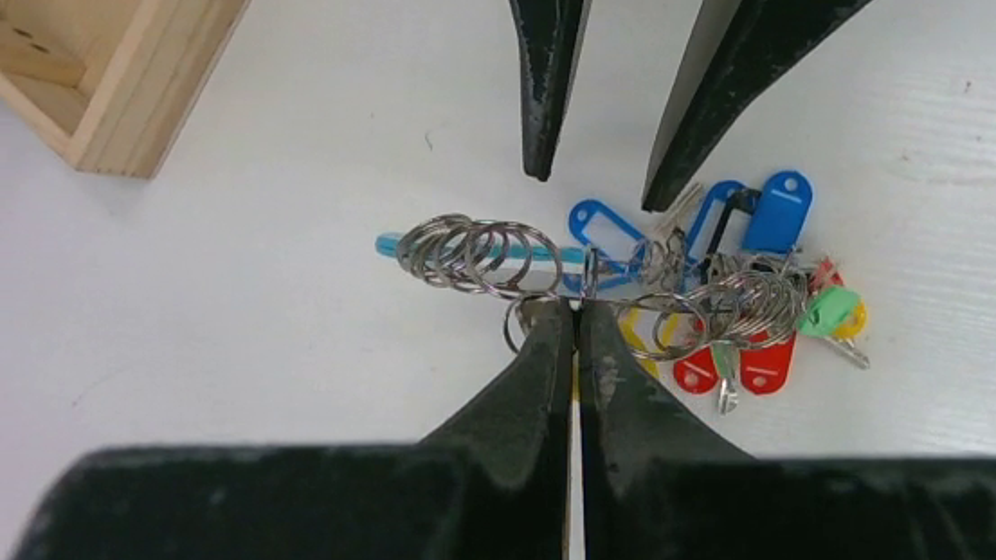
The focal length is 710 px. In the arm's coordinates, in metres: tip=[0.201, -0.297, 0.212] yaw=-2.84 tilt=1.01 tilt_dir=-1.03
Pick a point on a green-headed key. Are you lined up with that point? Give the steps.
Green-headed key: pixel (829, 310)
Spot straight below the gripper: (730, 292)
Offset right in the picture ≈ 0.045 m
Offset up in the picture ≈ -0.007 m
Picture right, in the arm's axes = (cos(yaw), sin(yaw)) = (cos(-2.84), sin(-2.84)) = (-0.955, -0.297)
Picture up, in the arm's axes = (-sin(yaw), cos(yaw)) = (0.297, -0.955)
Move = offset right × picture right + offset up × picture up = 0.045 × (-0.955, -0.297) + (-0.007) × (0.297, -0.955) = (-0.045, -0.007) m
Goal = tip + move = (0.201, -0.297) + (-0.045, -0.007) = (0.156, -0.304) m
Length of the move = √((-0.045)² + (-0.007)²) = 0.046 m
Lined up (within 0.02 m)? 0.046 ≥ 0.02, so no
